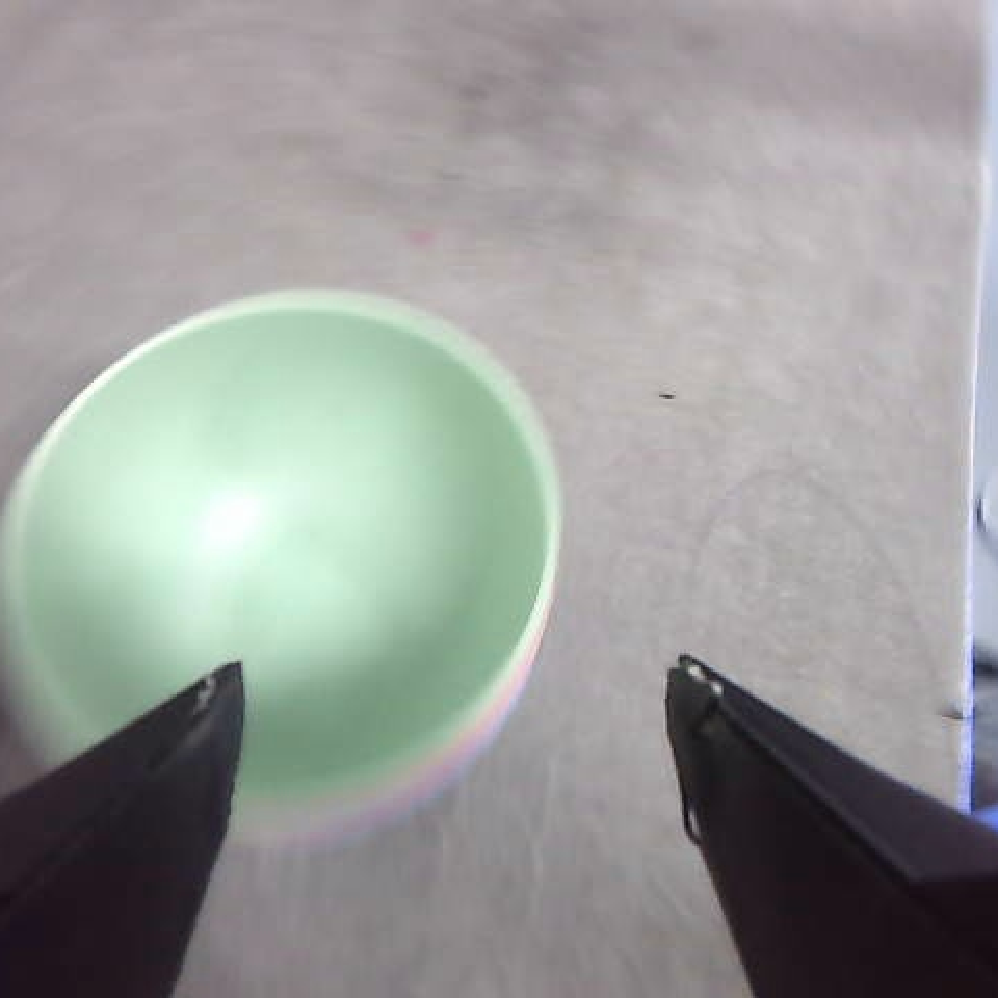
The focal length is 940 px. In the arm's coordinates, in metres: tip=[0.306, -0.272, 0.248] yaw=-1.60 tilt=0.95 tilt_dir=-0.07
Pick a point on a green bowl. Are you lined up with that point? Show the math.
Green bowl: at (277, 549)
Going straight down, the gripper lands at: (420, 937)
Offset right in the picture ~ -0.052 m
Offset up in the picture ~ 0.112 m
Picture right, in the arm's axes = (cos(yaw), sin(yaw)) = (cos(-1.60), sin(-1.60)) = (-0.029, -1.000)
Picture up, in the arm's axes = (-sin(yaw), cos(yaw)) = (1.000, -0.029)
Move = offset right * picture right + offset up * picture up = -0.052 * (-0.029, -1.000) + 0.112 * (1.000, -0.029) = (0.114, 0.049) m
Target = tip + move = (0.306, -0.272) + (0.114, 0.049) = (0.420, -0.223) m
Length of the move = sqrt(0.114**2 + 0.049**2) = 0.124 m
Lined up (within 0.02 m)? 0.124 >= 0.02, so no
